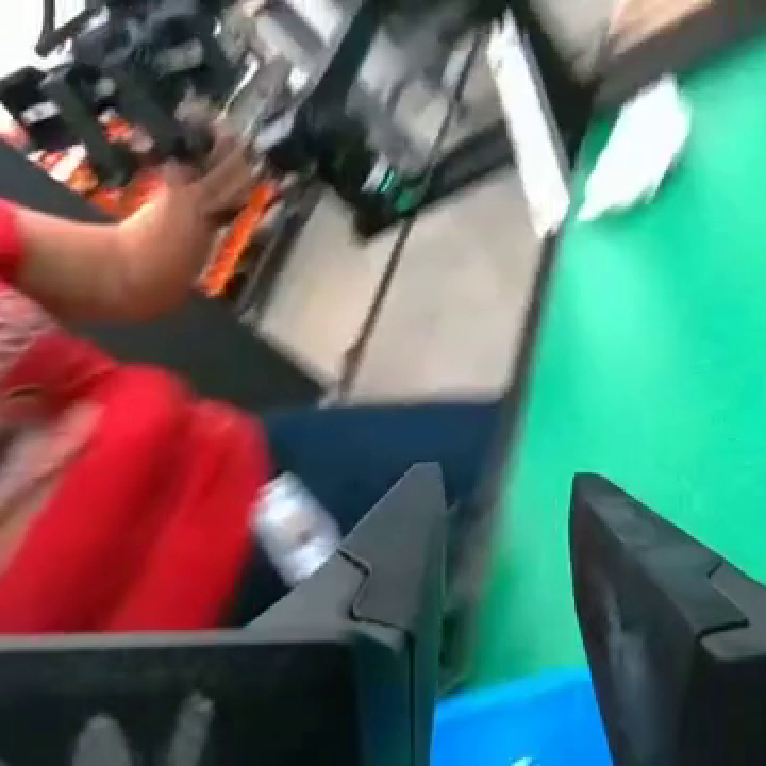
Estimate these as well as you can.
which way to nudge the arm for the blue basket at column 526, row 722, left or right -> right
Wrist camera view: which way, up or down, to aim the gripper at the blue basket at column 526, row 722? -> down
Range to the blue basket at column 526, row 722? (Unit: centimeters) Number only. -> 25.8
